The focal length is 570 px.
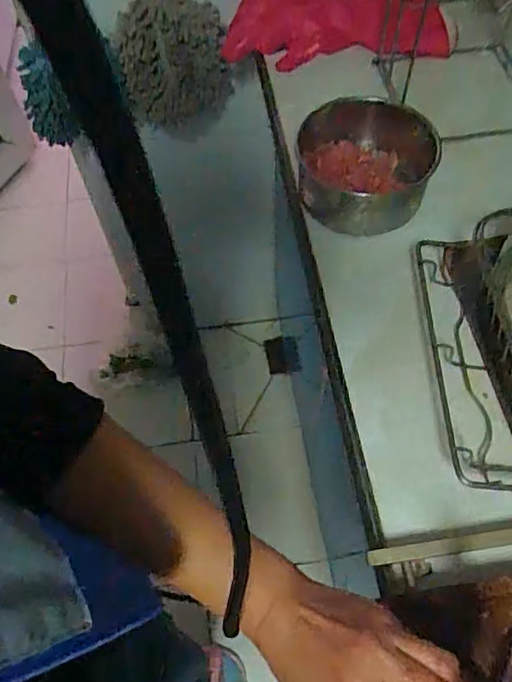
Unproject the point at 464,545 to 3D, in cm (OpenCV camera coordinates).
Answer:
(14.9, 14.6, 39.8)

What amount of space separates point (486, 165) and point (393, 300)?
8.90 inches

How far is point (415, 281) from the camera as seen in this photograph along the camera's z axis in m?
0.537

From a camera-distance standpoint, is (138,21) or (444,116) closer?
(444,116)

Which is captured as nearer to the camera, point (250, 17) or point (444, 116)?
point (444, 116)

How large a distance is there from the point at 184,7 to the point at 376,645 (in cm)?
72.0

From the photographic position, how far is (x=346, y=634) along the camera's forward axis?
0.312 meters

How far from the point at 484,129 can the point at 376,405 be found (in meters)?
0.364

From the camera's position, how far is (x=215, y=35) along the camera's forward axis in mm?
749

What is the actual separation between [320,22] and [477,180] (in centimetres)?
27.5

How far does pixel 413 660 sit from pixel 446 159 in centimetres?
50.9

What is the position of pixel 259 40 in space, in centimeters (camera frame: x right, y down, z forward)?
(0.5, -37.2, 70.9)

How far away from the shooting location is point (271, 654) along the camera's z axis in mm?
327

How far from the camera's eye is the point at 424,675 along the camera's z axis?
29.7 cm

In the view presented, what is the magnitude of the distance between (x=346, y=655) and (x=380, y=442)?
7.43 inches

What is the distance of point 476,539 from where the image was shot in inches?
15.74

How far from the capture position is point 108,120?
2.918 ft

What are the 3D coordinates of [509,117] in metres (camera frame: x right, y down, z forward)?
(0.281, -0.247, 0.623)

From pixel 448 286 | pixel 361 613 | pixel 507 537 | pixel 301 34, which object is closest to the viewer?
pixel 361 613

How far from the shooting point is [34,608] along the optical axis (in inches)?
7.61

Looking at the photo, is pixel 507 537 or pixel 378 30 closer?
pixel 507 537

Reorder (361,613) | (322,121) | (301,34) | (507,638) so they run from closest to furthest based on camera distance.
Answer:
1. (361,613)
2. (507,638)
3. (322,121)
4. (301,34)

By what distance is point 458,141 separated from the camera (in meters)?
0.631
